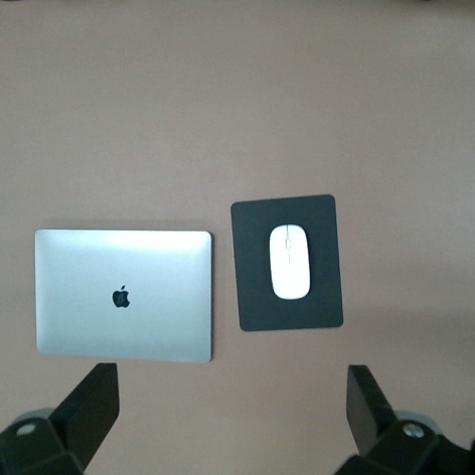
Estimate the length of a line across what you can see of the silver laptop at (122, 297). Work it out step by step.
Real size ≈ 21.1 cm
Edge pixels: (122, 357), (124, 230)
Apparent size = √((124 − 122)² + (357 − 230)²) = 127 px
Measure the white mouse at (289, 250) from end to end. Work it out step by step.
Real size ≈ 11.5 cm
Edge pixels: (289, 224), (289, 299)
Apparent size = 299 − 224 = 75 px
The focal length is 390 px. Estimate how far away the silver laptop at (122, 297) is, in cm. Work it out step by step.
Depth = focal length × real size / apparent size = 390 × 21.1 / 127 = 64.8 cm
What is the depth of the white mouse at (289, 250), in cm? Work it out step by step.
Depth = focal length × real size / apparent size = 390 × 11.5 / 75 = 59.8 cm
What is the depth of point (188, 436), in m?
0.642
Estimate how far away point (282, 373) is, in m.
0.623
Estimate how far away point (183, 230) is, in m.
0.629
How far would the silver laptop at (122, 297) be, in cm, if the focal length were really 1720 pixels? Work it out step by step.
Depth = focal length × real size / apparent size = 1720 × 21.1 / 127 = 285.8 cm
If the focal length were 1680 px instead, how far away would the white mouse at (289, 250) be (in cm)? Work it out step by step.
Depth = focal length × real size / apparent size = 1680 × 11.5 / 75 = 257.6 cm
